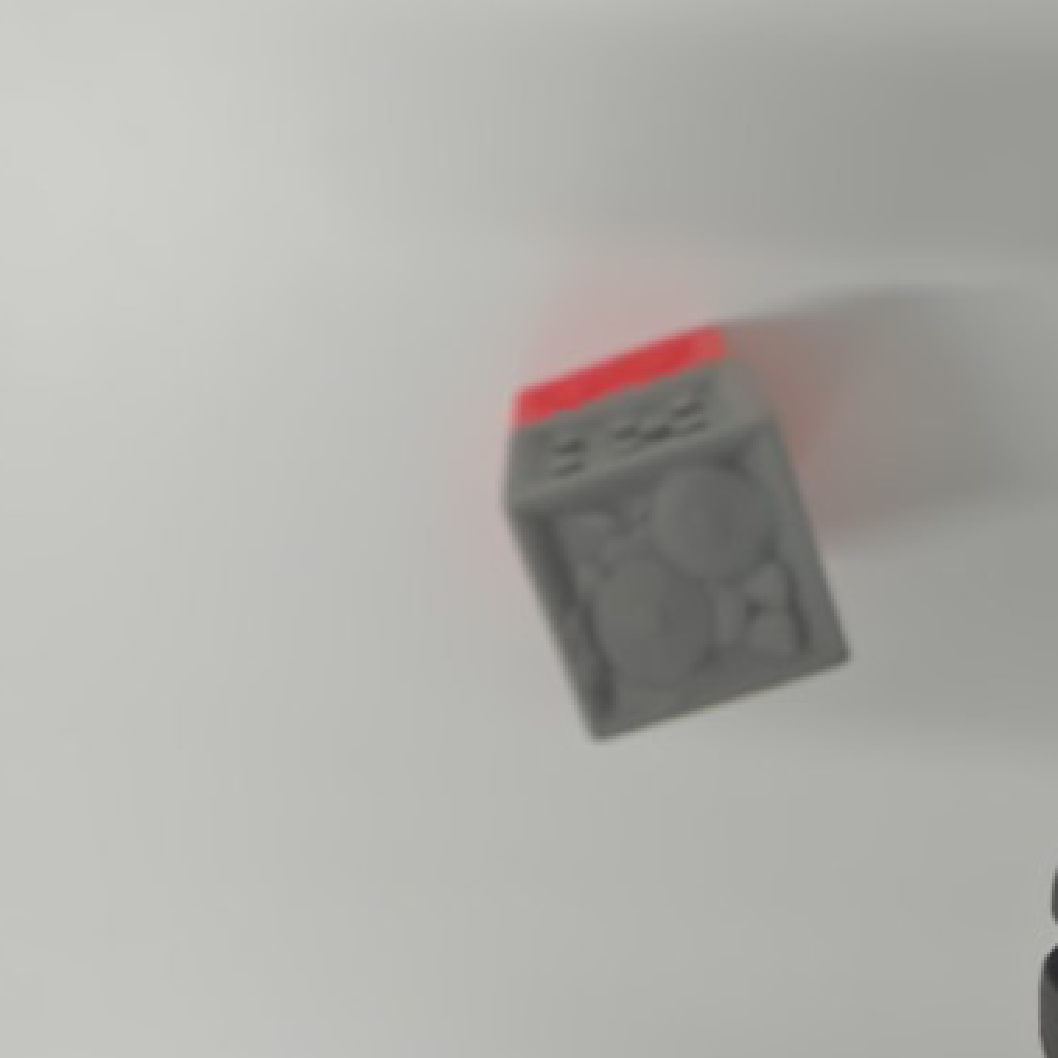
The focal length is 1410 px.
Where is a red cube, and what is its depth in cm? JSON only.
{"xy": [625, 373], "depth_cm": 35.1}
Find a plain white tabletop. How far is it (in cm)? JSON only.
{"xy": [48, 393], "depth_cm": 37.8}
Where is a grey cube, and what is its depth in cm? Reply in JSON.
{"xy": [678, 566], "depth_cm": 27.5}
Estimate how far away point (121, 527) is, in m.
0.389
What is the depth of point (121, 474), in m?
0.384
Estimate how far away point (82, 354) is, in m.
0.375
